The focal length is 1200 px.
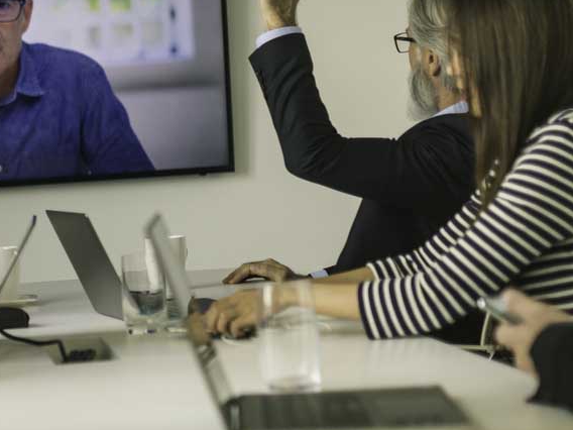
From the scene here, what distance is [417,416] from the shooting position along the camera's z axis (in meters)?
1.28

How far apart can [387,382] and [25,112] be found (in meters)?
2.74

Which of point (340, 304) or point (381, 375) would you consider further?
point (340, 304)

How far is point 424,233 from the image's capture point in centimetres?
284

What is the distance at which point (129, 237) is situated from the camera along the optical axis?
4141 mm

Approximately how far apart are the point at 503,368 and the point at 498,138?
1.56 feet

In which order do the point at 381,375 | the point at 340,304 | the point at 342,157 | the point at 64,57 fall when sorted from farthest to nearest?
the point at 64,57 > the point at 342,157 > the point at 340,304 > the point at 381,375

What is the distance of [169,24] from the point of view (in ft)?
13.4

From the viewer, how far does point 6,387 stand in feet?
5.49

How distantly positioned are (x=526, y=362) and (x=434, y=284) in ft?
1.12

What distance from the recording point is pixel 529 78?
6.42ft

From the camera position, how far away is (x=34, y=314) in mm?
2585

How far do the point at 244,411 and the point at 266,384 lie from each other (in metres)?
0.25

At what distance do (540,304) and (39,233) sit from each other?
117 inches

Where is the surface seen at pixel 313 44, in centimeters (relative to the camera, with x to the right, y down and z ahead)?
(9, -59, 417)

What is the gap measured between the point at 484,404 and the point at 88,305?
4.75 feet

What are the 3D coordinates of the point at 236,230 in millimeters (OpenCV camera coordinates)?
(-176, 55, 4211)

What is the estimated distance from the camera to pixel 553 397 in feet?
4.46

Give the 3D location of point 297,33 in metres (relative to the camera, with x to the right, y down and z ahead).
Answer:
(0.02, -0.36, 2.36)

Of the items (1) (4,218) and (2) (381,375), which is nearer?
(2) (381,375)

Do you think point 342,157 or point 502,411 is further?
point 342,157

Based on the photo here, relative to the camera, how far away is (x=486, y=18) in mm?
1985

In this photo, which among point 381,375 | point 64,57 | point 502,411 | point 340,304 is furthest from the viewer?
point 64,57
